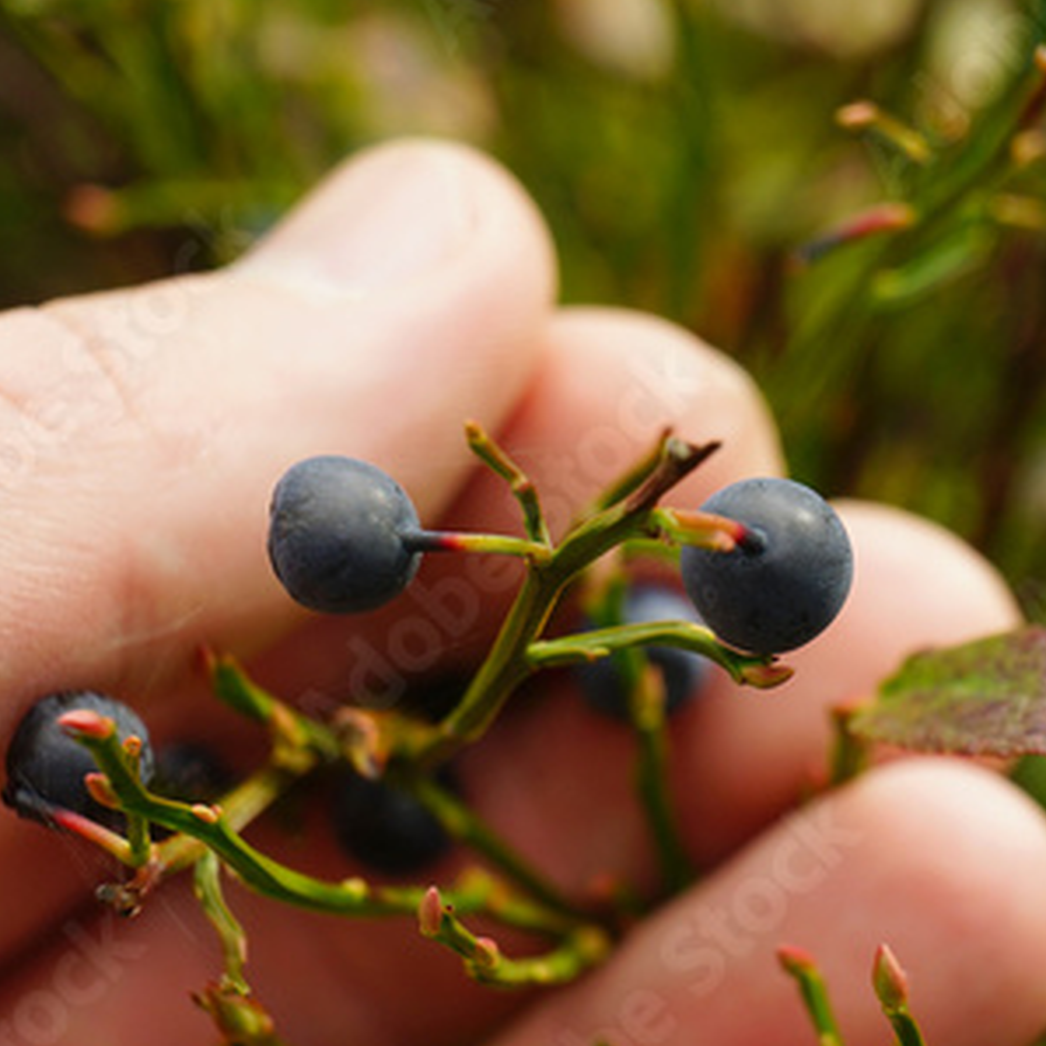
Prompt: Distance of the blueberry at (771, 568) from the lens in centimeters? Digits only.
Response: 11.1

